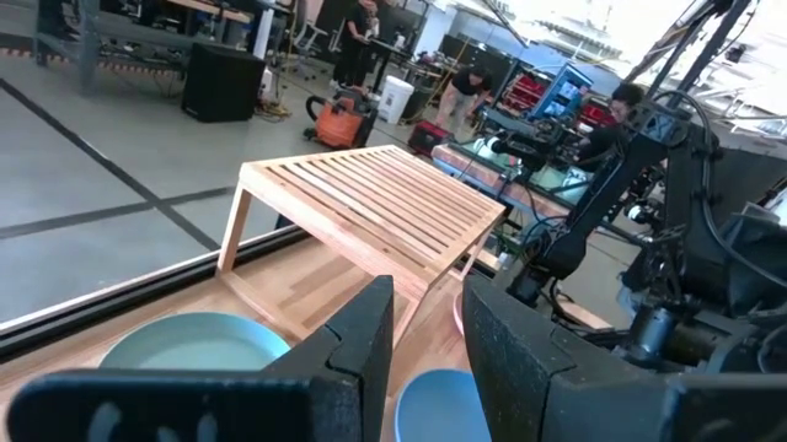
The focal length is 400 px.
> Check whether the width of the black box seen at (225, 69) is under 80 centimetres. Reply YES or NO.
YES
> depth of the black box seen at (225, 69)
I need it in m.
3.137 metres
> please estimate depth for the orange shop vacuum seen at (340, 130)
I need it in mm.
3594 millimetres
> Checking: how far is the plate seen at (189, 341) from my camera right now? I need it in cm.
42.0 centimetres
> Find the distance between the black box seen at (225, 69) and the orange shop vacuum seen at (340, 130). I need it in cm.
103.6 centimetres
